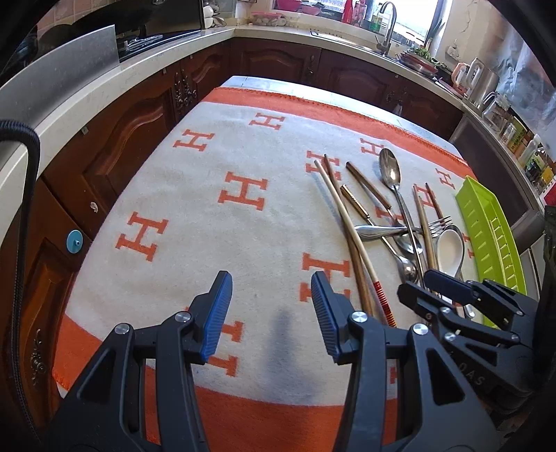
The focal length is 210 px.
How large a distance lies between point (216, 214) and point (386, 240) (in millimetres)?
175

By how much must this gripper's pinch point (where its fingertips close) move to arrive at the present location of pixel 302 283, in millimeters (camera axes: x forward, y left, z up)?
(39, -25, -19)

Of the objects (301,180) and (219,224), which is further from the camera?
(301,180)

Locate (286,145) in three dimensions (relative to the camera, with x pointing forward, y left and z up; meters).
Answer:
(0.274, -0.018, 0.097)

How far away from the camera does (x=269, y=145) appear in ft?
0.884

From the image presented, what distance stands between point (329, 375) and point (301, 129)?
0.310 metres

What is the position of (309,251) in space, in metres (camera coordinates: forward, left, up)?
(0.187, -0.033, -0.030)

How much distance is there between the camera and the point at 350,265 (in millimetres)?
183

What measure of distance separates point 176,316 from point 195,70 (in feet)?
2.059

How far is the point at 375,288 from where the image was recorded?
0.165 m

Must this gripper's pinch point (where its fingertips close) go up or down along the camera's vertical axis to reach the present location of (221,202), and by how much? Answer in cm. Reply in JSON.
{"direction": "up", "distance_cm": 5.0}

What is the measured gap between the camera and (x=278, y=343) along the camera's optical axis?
0.454ft

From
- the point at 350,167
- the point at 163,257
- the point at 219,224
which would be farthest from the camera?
the point at 350,167

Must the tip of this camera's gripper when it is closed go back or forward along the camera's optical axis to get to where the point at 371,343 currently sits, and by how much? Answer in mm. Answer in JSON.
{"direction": "back", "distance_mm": 71}

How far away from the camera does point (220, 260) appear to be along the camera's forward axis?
171mm

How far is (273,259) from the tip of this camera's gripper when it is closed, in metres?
0.048

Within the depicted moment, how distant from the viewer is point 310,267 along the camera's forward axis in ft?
0.584

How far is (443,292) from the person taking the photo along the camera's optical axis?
133mm

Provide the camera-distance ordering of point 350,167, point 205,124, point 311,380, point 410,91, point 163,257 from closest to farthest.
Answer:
point 311,380 < point 163,257 < point 350,167 < point 205,124 < point 410,91

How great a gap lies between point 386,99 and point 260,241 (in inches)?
35.82

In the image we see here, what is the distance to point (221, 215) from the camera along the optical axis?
0.649 feet

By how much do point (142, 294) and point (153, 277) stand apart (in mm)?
18

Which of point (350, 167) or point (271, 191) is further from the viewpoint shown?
point (350, 167)

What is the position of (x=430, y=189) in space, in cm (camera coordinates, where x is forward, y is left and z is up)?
(26.6, -24.7, 4.4)

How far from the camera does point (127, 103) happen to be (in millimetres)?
265

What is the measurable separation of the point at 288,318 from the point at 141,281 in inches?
4.87
